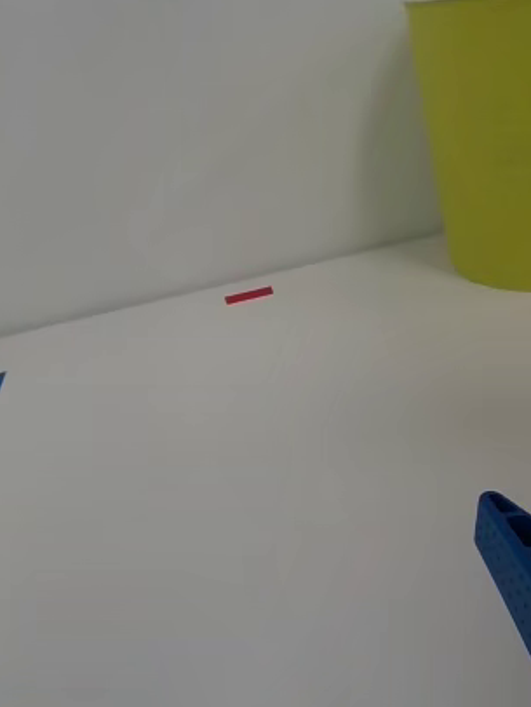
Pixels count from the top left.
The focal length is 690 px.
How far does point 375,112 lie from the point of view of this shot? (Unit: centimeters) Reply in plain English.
The distance from the camera to point 375,112 is 63.5 cm.
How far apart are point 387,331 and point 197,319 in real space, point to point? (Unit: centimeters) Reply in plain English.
The segment joining point 387,331 and point 197,319 has a length of 18.4 cm.
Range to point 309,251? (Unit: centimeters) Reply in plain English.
In this image, the depth of point 309,251 is roughly 69.6 cm.
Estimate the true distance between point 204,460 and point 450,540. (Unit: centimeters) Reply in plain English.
The straight-line distance between point 204,460 and point 450,540 is 16.5 cm.
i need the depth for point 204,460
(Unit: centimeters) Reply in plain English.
The scene depth at point 204,460 is 44.3 cm.
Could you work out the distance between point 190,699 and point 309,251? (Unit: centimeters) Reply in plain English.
The distance of point 190,699 from point 309,251 is about 48.4 cm.
